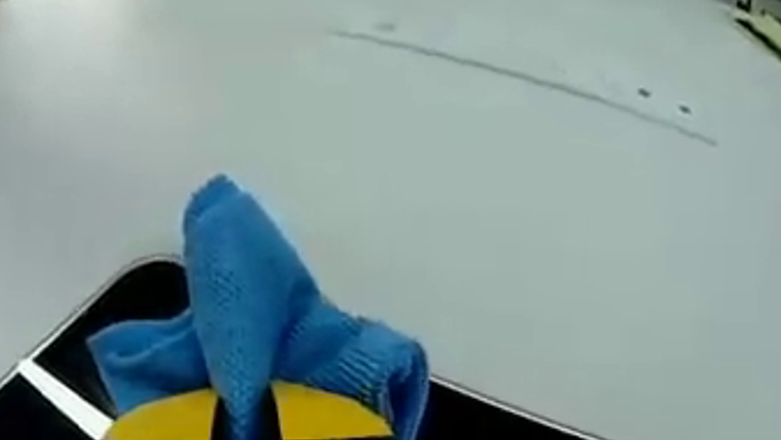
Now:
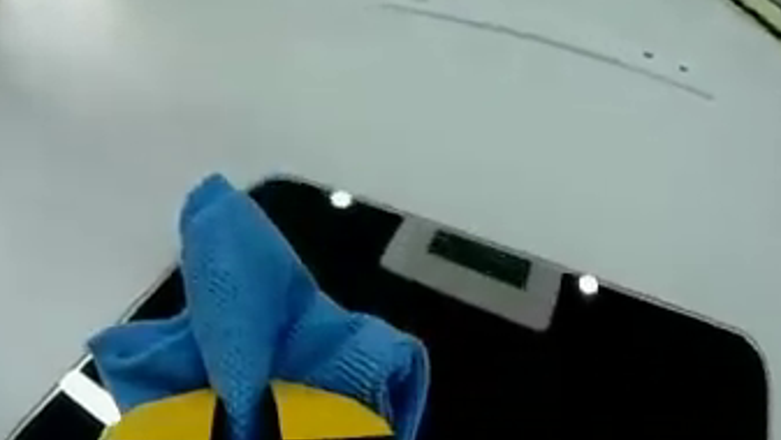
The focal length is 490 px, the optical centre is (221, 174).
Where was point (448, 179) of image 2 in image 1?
[381, 264]
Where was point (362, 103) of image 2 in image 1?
[299, 159]
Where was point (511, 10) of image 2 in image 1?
[497, 40]
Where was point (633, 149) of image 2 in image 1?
[623, 219]
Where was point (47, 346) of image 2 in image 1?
out of view
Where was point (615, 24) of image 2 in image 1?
[615, 55]
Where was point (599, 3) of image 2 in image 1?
[599, 30]
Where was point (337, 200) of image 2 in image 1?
hidden
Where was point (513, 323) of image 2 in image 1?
out of view
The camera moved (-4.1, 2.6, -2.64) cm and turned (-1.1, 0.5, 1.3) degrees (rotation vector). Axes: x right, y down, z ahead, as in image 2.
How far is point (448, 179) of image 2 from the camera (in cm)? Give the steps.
Same point in image 1: (381, 264)
Lens distortion: too large to triangulate
Depth by eye ≈ 19.6 cm
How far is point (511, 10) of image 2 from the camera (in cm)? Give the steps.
Same point in image 1: (497, 40)
Lens distortion: too large to triangulate
Depth by eye ≈ 34.2 cm
